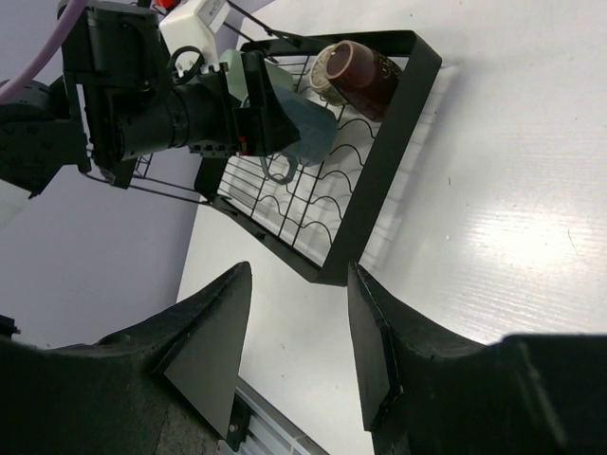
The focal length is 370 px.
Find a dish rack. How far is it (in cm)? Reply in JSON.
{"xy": [315, 222], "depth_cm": 50.6}
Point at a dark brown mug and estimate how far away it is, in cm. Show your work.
Location: (363, 75)
Endpoints: (328, 60), (392, 96)
Apparent size = √((392 − 328)² + (96 − 60)²) = 73 px
Physical size ≈ 7.7 cm
Depth = focal length × physical size ÷ apparent size = 370 × 7.7 ÷ 73 = 39.0 cm
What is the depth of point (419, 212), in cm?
40.8
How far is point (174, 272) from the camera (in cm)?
86.2
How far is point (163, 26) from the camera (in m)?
0.352
